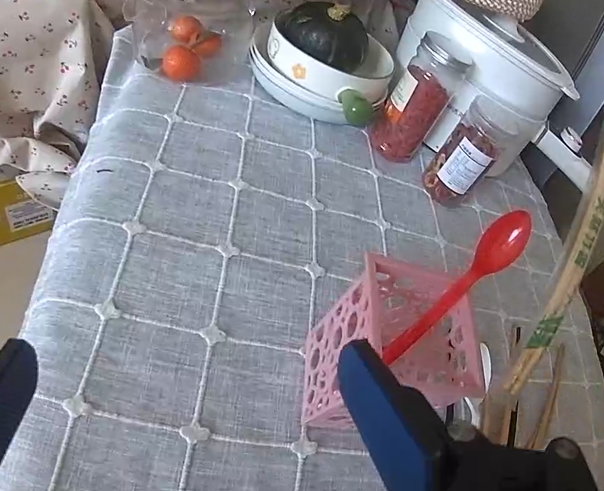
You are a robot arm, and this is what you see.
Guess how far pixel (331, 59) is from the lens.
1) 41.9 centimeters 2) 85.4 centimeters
1
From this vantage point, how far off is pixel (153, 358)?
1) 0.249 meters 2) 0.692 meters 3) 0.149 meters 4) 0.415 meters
1
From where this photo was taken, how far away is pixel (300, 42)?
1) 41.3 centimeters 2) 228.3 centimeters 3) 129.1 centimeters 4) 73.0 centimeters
1
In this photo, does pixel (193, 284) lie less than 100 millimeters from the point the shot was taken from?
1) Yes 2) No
2
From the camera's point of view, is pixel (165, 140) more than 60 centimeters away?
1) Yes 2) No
2
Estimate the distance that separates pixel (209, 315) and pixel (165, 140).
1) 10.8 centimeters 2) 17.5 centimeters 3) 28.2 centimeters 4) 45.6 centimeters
2
